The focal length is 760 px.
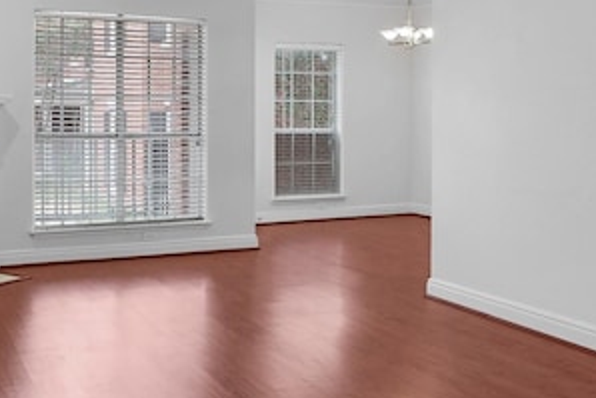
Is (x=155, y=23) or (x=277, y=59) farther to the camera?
(x=277, y=59)

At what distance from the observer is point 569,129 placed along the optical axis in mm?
4466

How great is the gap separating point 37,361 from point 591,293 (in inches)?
119

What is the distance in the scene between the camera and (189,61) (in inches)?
276

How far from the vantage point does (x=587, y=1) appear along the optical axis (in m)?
4.30

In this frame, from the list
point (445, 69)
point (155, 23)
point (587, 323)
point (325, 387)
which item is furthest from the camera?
point (155, 23)

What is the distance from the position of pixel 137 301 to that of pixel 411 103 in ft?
19.1

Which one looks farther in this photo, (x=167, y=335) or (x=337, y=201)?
(x=337, y=201)

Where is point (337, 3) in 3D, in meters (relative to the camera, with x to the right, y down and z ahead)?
(0.48, -2.47, 9.45)

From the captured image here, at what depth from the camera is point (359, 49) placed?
380 inches

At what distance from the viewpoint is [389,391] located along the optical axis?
3.68m

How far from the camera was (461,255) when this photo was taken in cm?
534

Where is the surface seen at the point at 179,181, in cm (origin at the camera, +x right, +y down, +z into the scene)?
(-113, -17, 711)

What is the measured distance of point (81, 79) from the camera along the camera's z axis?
6.54 metres

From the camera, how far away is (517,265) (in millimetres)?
4892

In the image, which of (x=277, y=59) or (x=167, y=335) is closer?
(x=167, y=335)

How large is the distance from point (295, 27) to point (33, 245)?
4.40m

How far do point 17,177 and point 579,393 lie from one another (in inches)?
179

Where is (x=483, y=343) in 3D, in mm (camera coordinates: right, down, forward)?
(1038, 807, 4528)

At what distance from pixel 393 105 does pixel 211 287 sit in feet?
16.4

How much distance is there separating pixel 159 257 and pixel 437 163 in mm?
2737

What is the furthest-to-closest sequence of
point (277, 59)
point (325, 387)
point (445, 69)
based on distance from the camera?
point (277, 59) → point (445, 69) → point (325, 387)

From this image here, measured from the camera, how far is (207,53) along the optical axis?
22.9 ft
